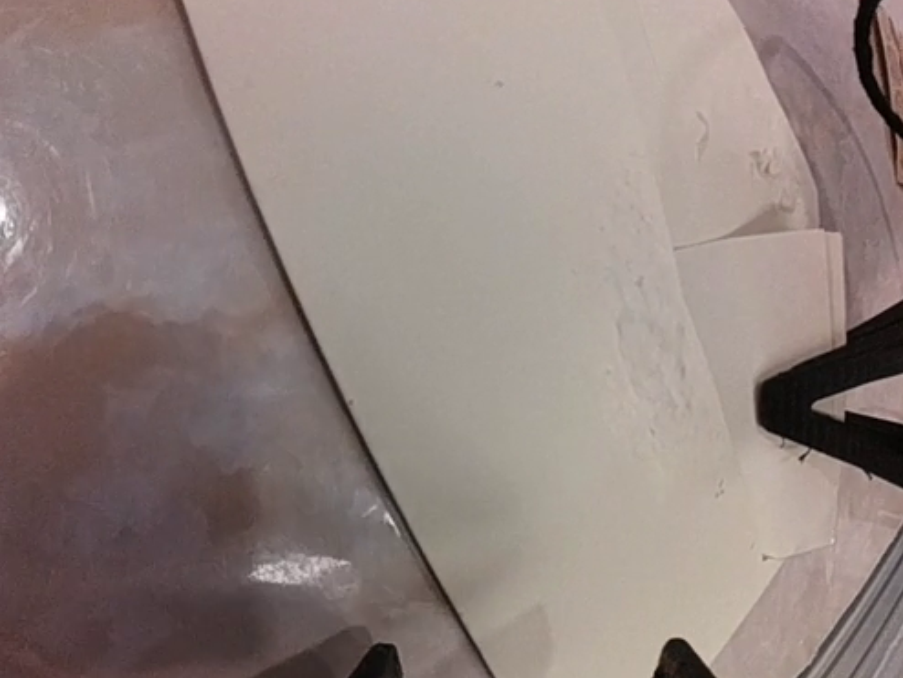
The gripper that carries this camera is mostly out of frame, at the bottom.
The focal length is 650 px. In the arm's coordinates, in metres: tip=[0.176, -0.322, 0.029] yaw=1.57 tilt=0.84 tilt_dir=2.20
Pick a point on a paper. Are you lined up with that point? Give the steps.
Paper: at (419, 70)
Going straight down, the gripper lands at: (441, 624)
Gap right in the image ≈ -0.003 m
Gap up in the image ≈ 0.102 m
Image right, in the arm's axes = (cos(yaw), sin(yaw)) = (cos(1.57), sin(1.57)) = (0.001, 1.000)
Image up, in the arm's axes = (-sin(yaw), cos(yaw)) = (-1.000, 0.001)
Move = gap right × image right + gap up × image up = -0.003 × (0.001, 1.000) + 0.102 × (-1.000, 0.001) = (-0.102, -0.003) m
Target = tip + move = (0.176, -0.322) + (-0.102, -0.003) = (0.074, -0.325) m
Distance to move = √((-0.102)² + (-0.003)²) = 0.102 m
Lined up (within 0.02 m)? 0.102 ≥ 0.02, so no
